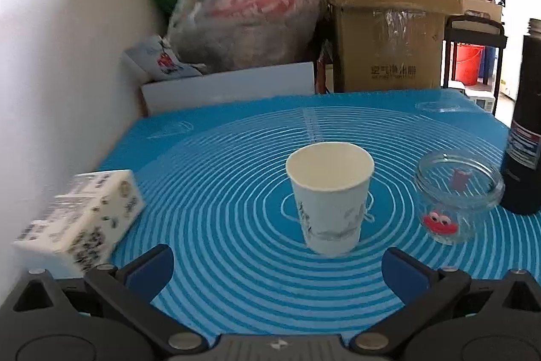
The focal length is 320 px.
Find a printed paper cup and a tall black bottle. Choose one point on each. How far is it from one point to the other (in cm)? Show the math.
Printed paper cup: at (330, 176), depth ≈ 25.1 cm
Tall black bottle: at (521, 158), depth ≈ 23.9 cm
Difference in the image plane ≈ 19.0 cm
Depth difference = 25.1 - 23.9 = 1.2 cm
Distance = √(difference in the image plane² + depth difference²) = √(19.0² + 1.2²) = 19.0 cm
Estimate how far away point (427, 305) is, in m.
0.070
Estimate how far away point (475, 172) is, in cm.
25.7
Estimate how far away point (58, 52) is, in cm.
34.3
